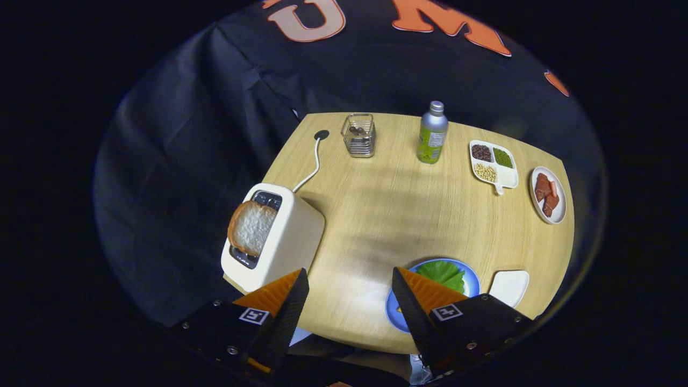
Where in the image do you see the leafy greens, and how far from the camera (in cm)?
[443,273], 29.6 cm

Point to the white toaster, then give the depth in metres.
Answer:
(282,242), 0.268 metres

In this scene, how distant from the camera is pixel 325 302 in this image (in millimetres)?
341

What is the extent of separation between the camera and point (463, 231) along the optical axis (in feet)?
1.10

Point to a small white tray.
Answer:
[510,286]

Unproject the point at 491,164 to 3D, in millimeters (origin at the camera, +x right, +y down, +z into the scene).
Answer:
(408, -119, 372)

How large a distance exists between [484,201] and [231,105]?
1.09 meters

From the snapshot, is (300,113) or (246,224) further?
(300,113)

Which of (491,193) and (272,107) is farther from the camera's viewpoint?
(272,107)

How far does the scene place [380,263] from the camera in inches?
14.05

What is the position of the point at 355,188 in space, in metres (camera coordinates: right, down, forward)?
(0.018, -0.036, 0.458)

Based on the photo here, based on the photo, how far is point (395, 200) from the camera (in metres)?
0.41

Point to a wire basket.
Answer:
(359,135)

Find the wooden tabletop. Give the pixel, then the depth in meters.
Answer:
[398,209], 0.402 meters

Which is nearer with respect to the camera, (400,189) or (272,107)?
(400,189)

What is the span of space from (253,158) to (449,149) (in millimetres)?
924

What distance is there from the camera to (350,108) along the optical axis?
2.605 feet

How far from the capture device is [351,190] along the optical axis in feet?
1.50

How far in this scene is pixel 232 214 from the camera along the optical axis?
0.74 meters

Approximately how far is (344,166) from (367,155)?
0.08 m

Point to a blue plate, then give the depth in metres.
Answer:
(473, 282), 0.254 metres

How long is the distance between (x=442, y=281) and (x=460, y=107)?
0.62 m

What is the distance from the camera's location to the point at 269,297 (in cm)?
9.0
